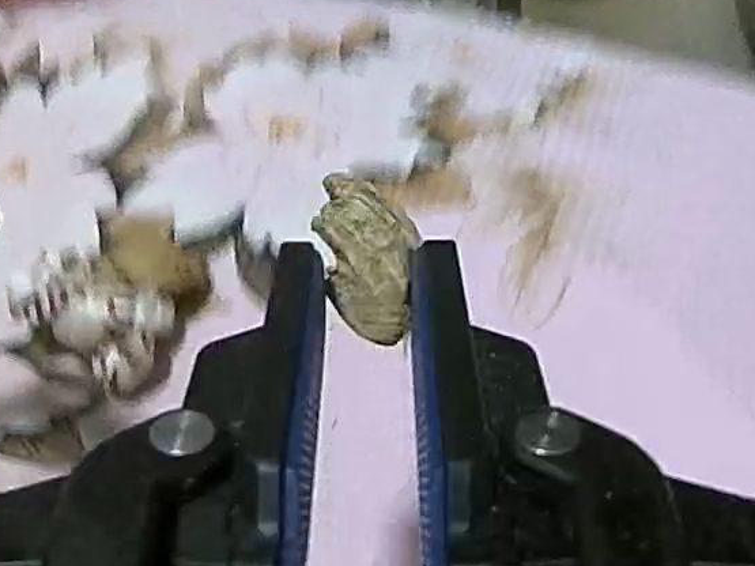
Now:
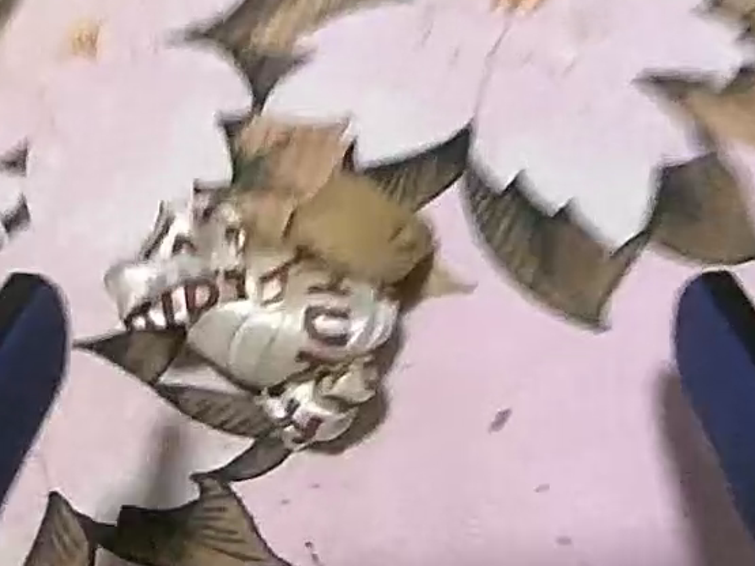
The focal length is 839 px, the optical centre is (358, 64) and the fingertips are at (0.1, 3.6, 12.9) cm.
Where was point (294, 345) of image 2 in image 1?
[101, 322]
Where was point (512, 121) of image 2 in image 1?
[267, 207]
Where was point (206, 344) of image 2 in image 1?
[59, 333]
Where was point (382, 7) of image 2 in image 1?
[203, 141]
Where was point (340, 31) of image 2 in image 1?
[176, 158]
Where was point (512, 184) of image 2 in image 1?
[264, 247]
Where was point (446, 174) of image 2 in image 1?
[227, 243]
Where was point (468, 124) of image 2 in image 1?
[241, 211]
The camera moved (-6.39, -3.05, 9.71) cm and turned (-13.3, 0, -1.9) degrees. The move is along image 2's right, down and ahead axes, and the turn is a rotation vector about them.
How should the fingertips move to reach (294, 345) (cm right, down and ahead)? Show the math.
In image 1: (101, 322)
Lens distortion: large, but it mostly cancels out here
With the camera's turn undone = (101, 322) rotated by (13.3, 0, 1.9) degrees = (107, 111)
Parallax in y = 111 - 345 = -234 px
Pixels from centre = 111 - 64 = 47 px
Depth = (focal length * move down - pixels from centre * move ahead) / parallax = (839 * (-3.05) - 47 * 9.71) / (-234) = (-2558.95 - 456.37) / (-234) = -3015.32 / (-234) = 12.9 cm
Right of the camera: about -1.0 cm
Down from the camera: about 4.5 cm
Offset = (right, down, depth) - fingertips = (-1.0, 4.5, 12.9) - (0.1, 3.6, 12.9) = (-1.1, 0.9, 0.0) cm
Between the fingers? yes
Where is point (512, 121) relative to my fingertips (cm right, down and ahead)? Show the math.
In image 1: (267, 207)
Lens distortion: small
With the camera's turn undone = (267, 207) rotated by (13.3, 0, 1.9) degrees = (267, 8)
Parallax in x = 267 - 512 = -245 px
Pixels from centre = 267 - 358 = -91 px
Depth = (focal length * move right - pixels from centre * move ahead) / parallax = (839 * (-6.39) - (-91) * 9.71) / (-245) = (-5361.21 - (-883.61)) / (-245) = -4477.6 / (-245) = 18.3 cm
Right of the camera = (x - centre x) * depth / focal length = (512 - 358) * 18.3 / 839 = 3.4 cm
Down from the camera = (y - centre y) * depth / focal length = (121 - 64) * 18.3 / 839 = 1.2 cm
Offset = (right, down, depth) - fingertips = (3.4, 1.2, 18.3) - (0.1, 3.6, 12.9) = (3.3, -2.4, 5.4) cm
Between the fingers? no
